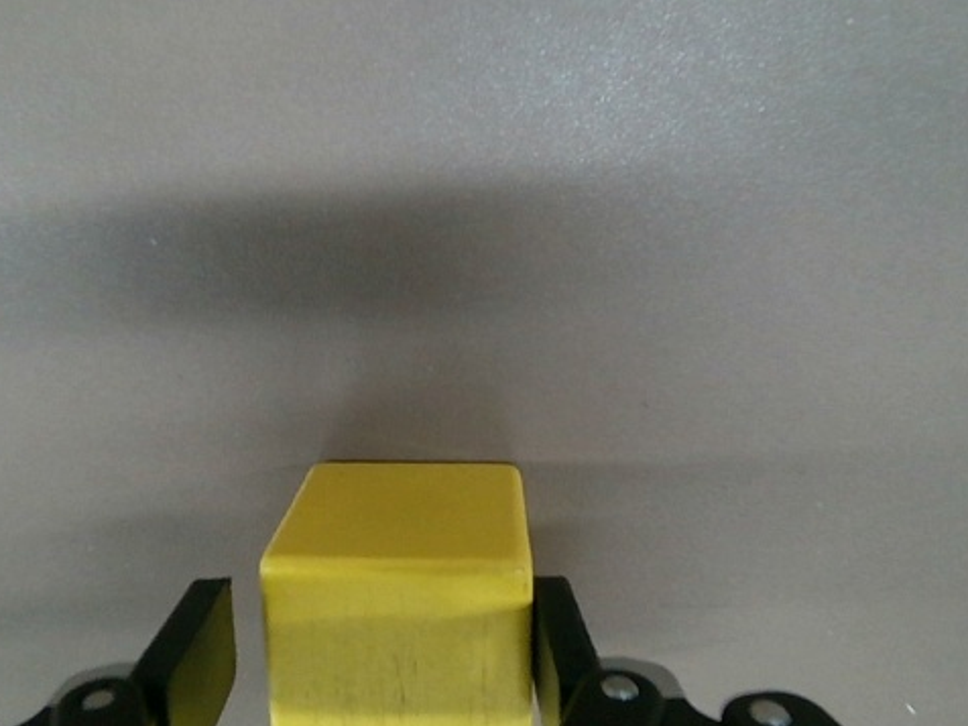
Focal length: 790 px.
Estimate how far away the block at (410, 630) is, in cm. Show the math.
True span ≈ 4.9 cm
Edges: (265, 632), (530, 629)
Span in the image = √((530 − 265)² + (632 − 629)²) = 265 px
Depth = focal length × true span / span in the image = 790 × 4.9 / 265 = 14.6 cm
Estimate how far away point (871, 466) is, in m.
0.178
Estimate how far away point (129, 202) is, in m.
0.178
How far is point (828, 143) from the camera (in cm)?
16.5
